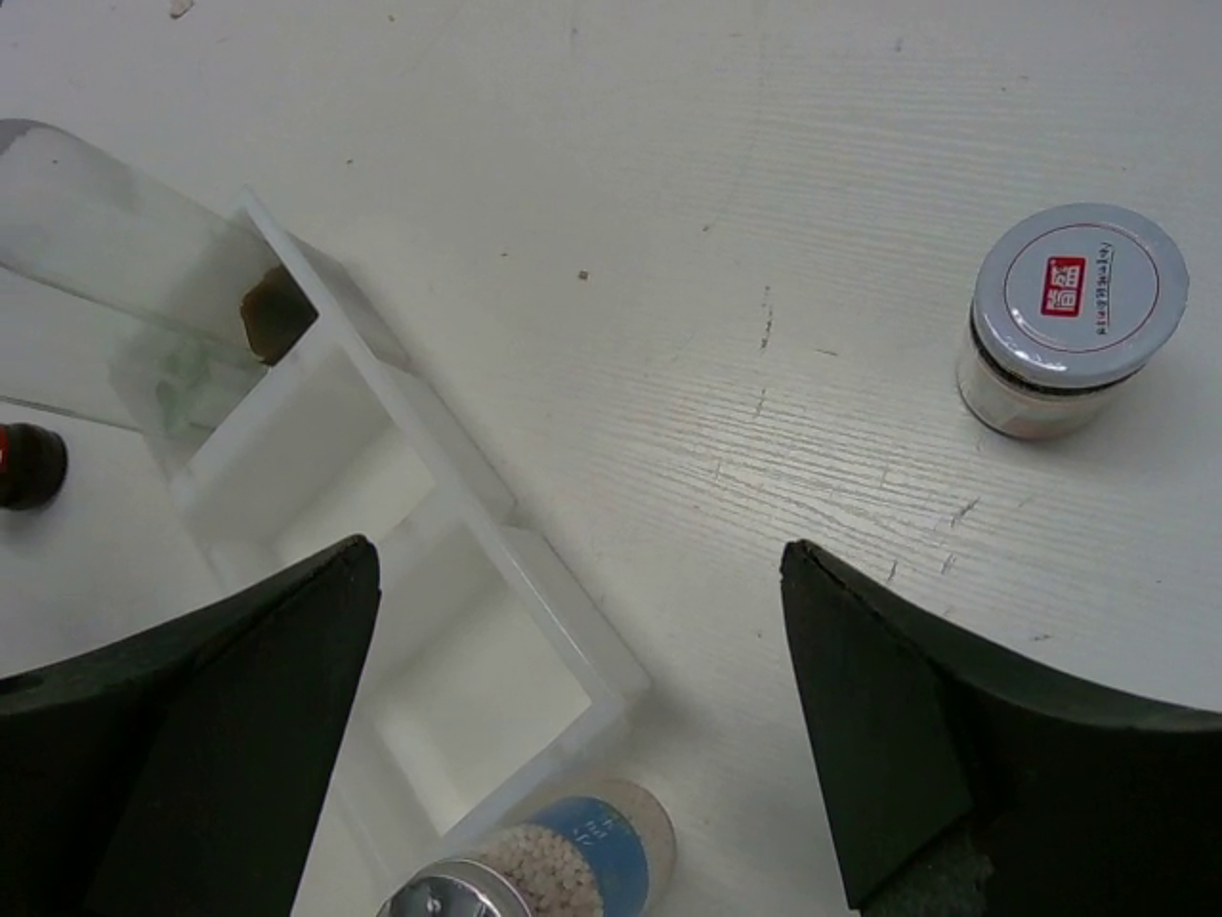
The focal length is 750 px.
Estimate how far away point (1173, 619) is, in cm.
29.7
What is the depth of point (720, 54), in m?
0.416
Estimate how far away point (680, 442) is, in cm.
38.6
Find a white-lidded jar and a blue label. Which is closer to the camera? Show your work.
White-lidded jar: pixel (1083, 285), depth: about 24.3 cm
Blue label: pixel (600, 831), depth: about 30.1 cm
Compare the depths: 24.3 < 30.1
Answer: white-lidded jar
